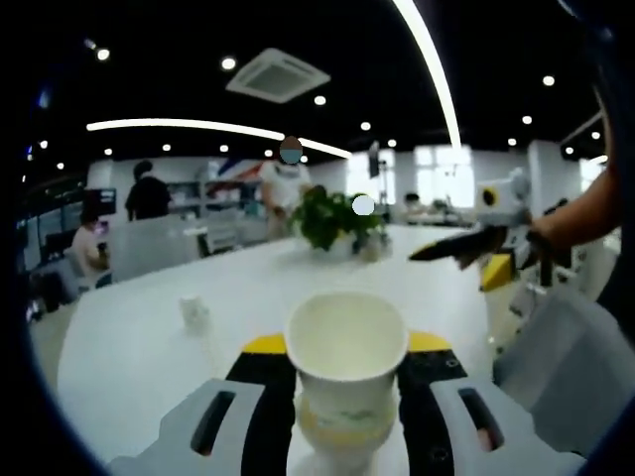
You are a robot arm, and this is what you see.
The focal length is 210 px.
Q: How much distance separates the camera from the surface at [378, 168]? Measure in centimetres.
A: 207.9 cm
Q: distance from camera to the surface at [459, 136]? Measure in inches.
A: 165.1 in
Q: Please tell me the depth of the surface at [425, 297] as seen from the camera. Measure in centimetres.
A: 50.0 cm
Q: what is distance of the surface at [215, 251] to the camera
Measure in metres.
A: 2.548 m
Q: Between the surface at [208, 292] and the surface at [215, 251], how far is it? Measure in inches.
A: 93.4 in
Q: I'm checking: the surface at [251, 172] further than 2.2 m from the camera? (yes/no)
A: yes
